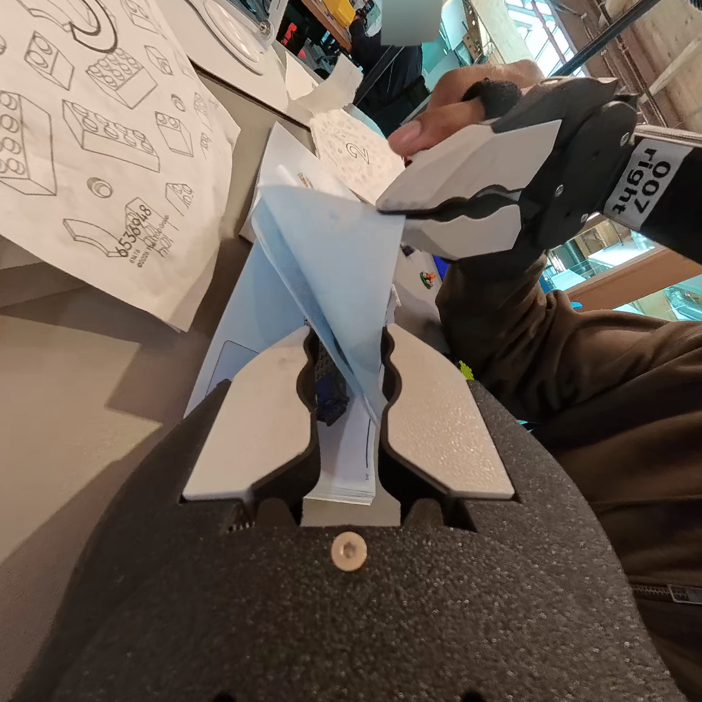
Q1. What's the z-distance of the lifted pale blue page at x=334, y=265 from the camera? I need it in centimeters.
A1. 12.3 cm

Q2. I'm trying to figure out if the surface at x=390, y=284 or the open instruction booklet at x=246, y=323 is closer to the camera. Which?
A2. The surface at x=390, y=284

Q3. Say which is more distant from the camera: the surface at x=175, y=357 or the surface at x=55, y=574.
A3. The surface at x=175, y=357

